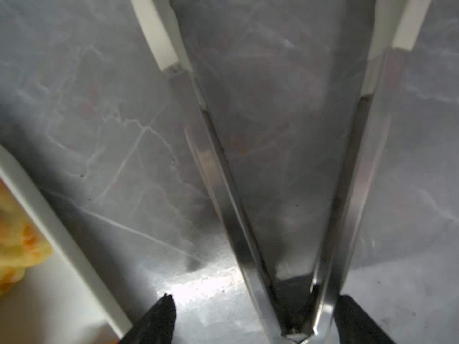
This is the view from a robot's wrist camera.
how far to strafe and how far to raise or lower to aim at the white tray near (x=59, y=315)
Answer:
9.9 centimetres to the left and 1.8 centimetres down.
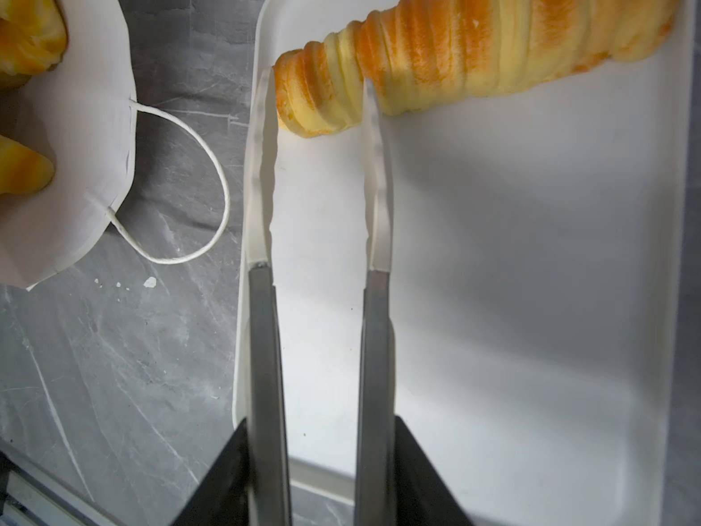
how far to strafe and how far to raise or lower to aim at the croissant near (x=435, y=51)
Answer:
5.8 centimetres to the right and 10.6 centimetres up.
